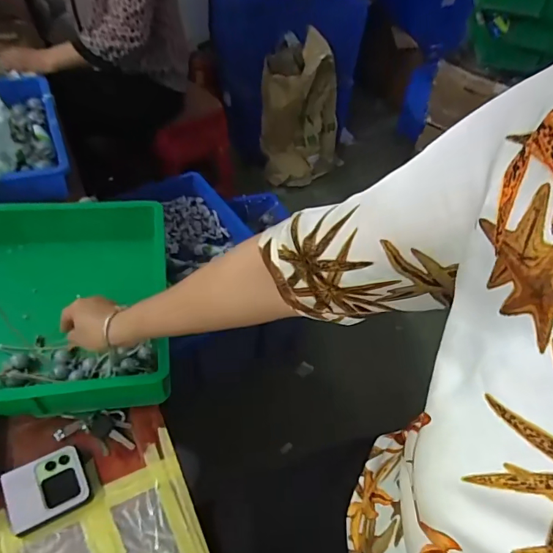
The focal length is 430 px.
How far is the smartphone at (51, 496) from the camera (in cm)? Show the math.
Opposite edges: (6, 510), (87, 473)
Actual size across the line of sight: about 10.9 cm
Size in the image = sqrt((87 - 6)^2 + (510 - 473)^2) = 89 px
Distance = focal length * actual size / size in the image = 430 * 10.9 / 89 = 52.7 cm
